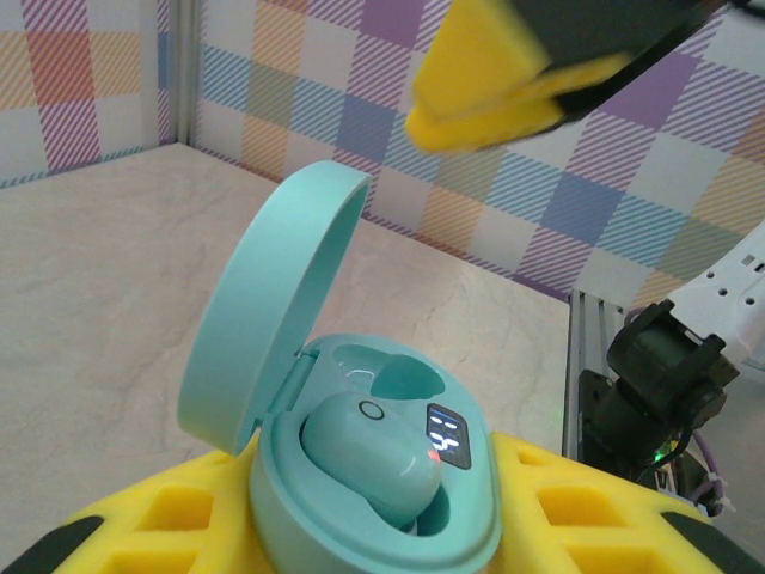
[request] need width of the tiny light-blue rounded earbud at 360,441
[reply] About 1.4 cm, judging by the image.
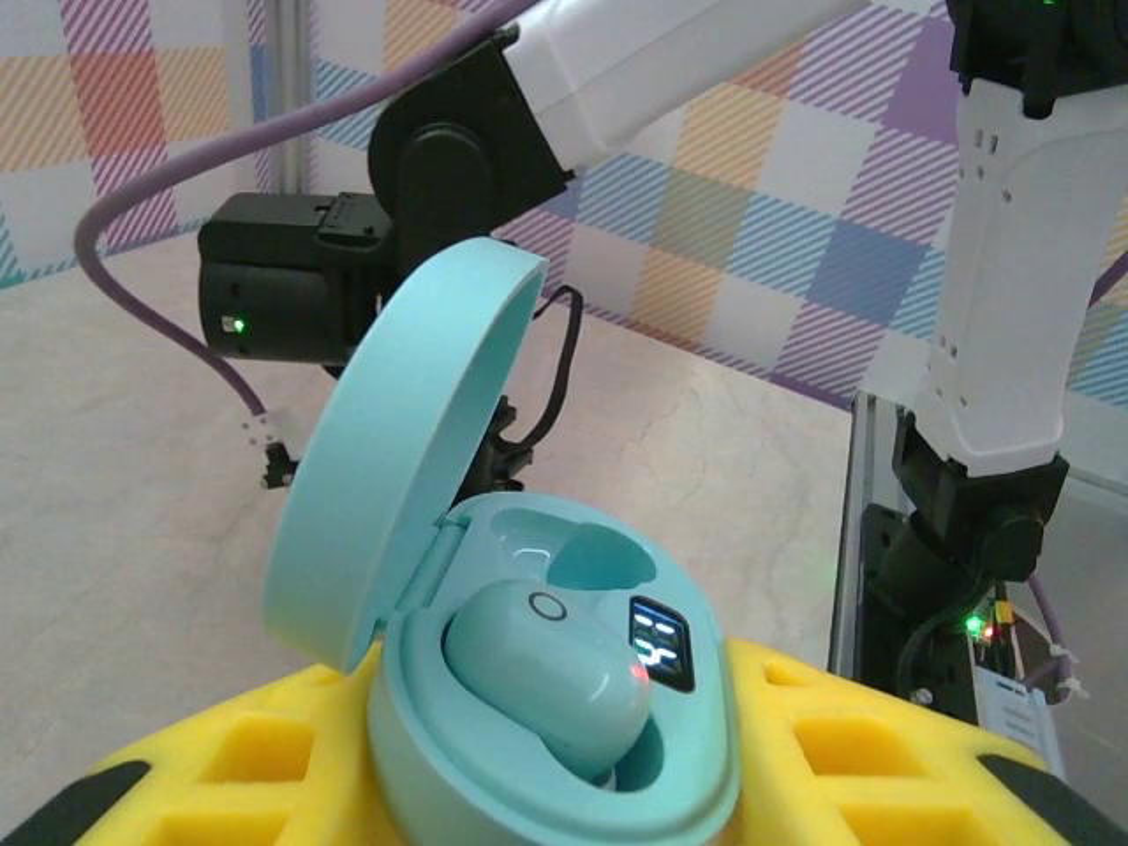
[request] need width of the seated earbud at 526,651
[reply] About 1.3 cm, judging by the image.
